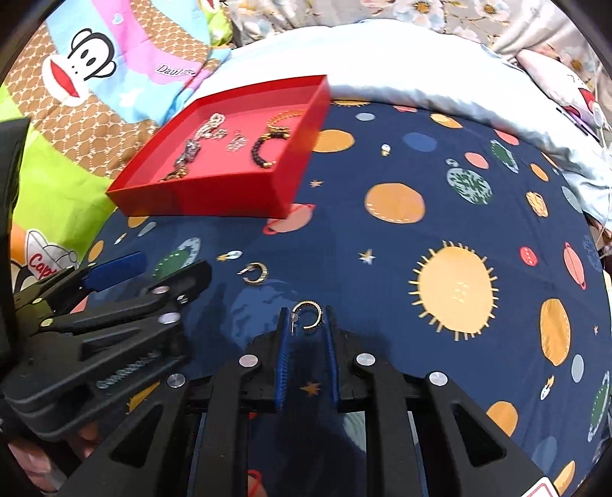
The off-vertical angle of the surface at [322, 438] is 90 deg.
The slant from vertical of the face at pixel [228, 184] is 1 deg.
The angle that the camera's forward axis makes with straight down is 34 deg.
